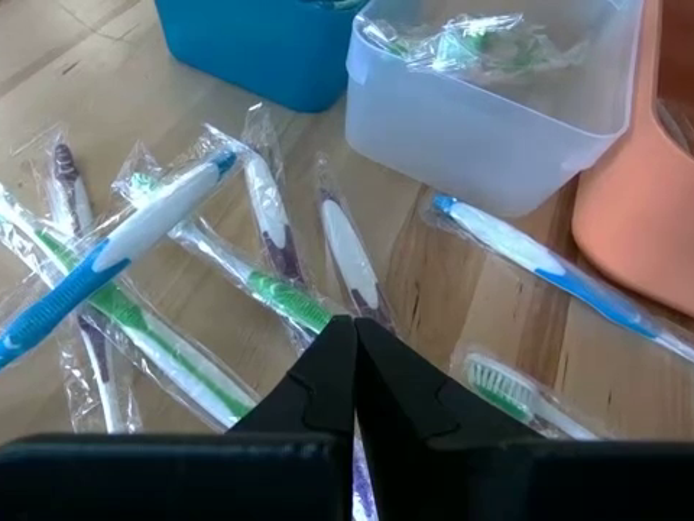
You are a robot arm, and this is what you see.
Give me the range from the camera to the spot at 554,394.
In this image, the depth of the spot at 554,394 is roughly 0.202m.

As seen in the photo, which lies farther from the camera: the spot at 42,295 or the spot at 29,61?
When the spot at 42,295 and the spot at 29,61 are compared by camera distance, the farther is the spot at 29,61.

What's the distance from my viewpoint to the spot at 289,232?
From the lens, the spot at 289,232 is about 0.216m away.

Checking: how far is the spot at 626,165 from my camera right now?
The z-distance from the camera to the spot at 626,165 is 0.202m.

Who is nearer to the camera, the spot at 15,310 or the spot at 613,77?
Of the two, the spot at 15,310 and the spot at 613,77, the one nearest the camera is the spot at 15,310.

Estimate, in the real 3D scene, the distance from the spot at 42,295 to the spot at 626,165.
Measured in 3D, the distance from the spot at 42,295 to the spot at 626,165 is 0.236m.

